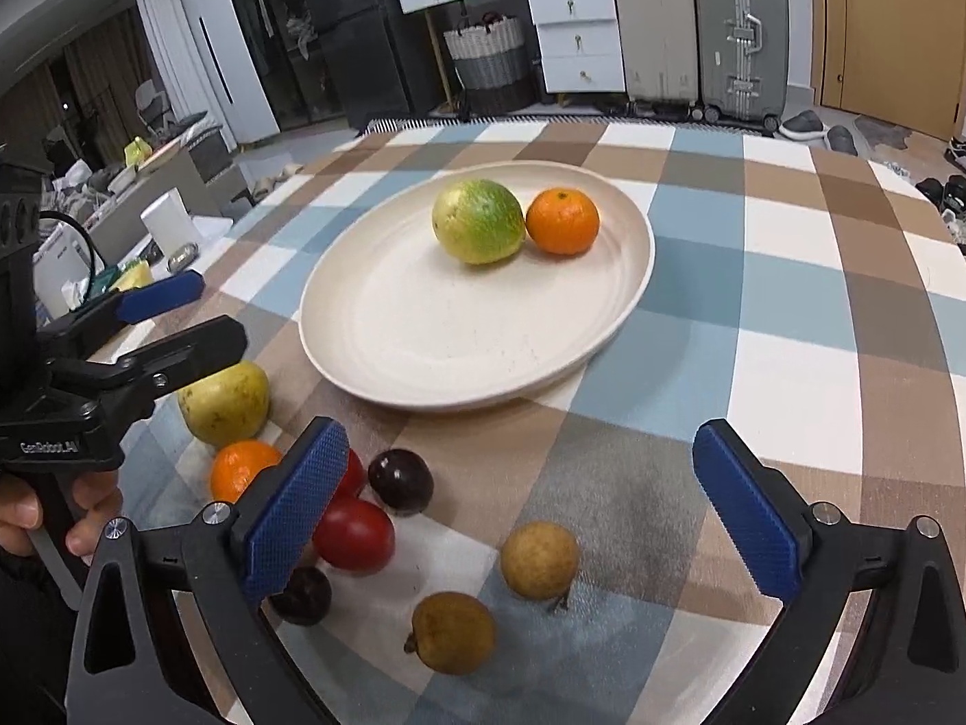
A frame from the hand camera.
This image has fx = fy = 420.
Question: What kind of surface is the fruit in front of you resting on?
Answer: It's on a table covered with a checked cloth in blue, brown and white.

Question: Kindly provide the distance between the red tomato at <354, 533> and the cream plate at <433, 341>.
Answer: 10.9 centimeters

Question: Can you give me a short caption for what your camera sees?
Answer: Sorting fruit onto a plate

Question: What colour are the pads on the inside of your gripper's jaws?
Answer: Dark blue

